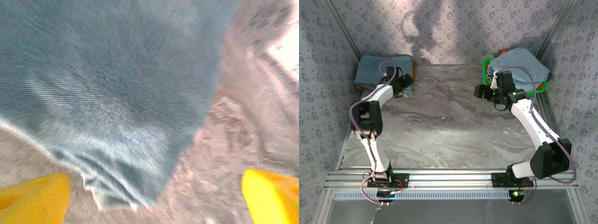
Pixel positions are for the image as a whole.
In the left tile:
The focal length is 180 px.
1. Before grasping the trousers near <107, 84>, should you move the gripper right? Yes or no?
No.
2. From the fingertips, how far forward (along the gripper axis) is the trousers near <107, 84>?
Around 0.038 metres.
